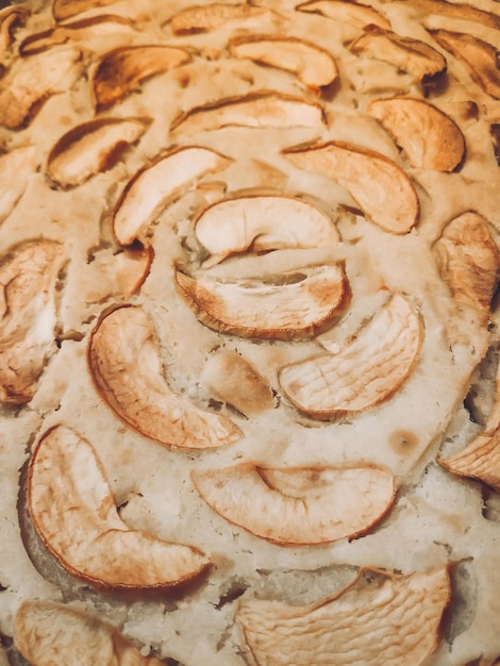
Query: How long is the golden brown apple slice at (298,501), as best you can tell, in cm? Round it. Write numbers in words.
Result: Six centimetres
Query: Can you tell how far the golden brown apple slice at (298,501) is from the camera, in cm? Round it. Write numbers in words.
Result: Thirty-two centimetres
